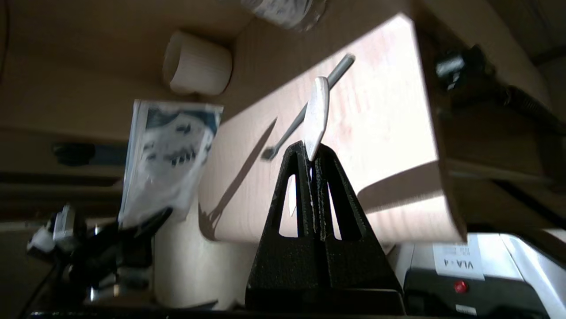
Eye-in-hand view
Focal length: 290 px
Question: From the point at (451, 96), how far is the point at (197, 98)? (Unit: inches) Tell me briefly.
Answer: Around 19.4 inches, point to point.

Question: From the point at (307, 79), how far is the point at (453, 97)? (Unit: inches) Tell me briefly.
Answer: Around 6.3 inches, point to point.

Question: From the point at (465, 306), how far is the point at (459, 25)? (Unit: inches) Tell me briefly.
Answer: Around 24.6 inches, point to point.

